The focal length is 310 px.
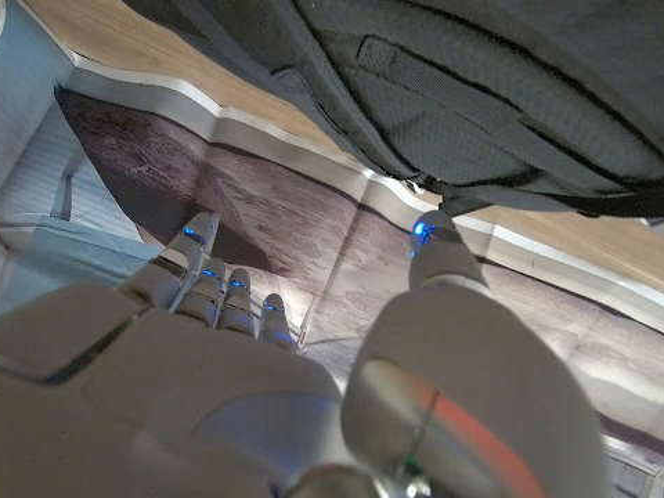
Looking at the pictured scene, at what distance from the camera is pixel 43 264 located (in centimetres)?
35.3

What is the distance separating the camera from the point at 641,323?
59.8cm

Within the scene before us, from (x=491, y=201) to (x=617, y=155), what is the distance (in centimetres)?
12.4

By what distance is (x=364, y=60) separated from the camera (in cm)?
22.0

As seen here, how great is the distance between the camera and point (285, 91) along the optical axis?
241 mm

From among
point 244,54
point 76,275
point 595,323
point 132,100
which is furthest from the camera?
point 595,323

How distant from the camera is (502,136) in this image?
0.809 ft

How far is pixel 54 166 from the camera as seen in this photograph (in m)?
0.365

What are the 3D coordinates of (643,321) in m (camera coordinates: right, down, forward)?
(0.507, 0.113, 0.596)

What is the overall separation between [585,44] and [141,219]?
0.440 metres

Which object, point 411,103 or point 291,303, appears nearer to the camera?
point 411,103

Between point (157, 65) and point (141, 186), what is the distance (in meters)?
0.151

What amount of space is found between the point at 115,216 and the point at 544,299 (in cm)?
66.9

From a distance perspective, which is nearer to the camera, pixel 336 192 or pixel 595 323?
pixel 336 192

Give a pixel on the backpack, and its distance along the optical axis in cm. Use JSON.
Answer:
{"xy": [512, 97], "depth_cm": 22.0}

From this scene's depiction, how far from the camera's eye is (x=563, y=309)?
56.6cm

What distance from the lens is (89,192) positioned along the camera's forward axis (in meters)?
0.371

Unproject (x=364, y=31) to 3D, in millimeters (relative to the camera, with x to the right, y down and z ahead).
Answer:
(18, -125, 199)
